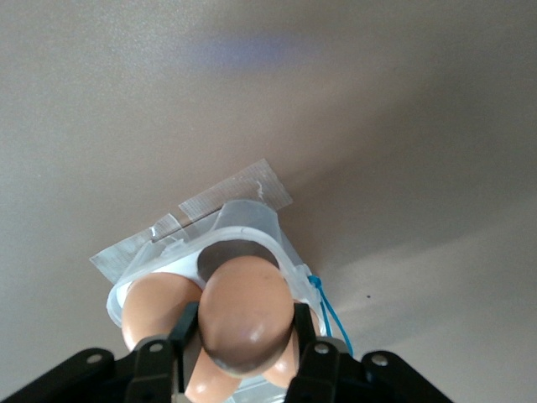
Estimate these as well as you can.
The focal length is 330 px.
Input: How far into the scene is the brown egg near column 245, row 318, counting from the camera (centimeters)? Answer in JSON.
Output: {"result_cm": 12.8}
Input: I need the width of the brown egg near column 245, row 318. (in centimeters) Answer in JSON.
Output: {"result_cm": 3.9}
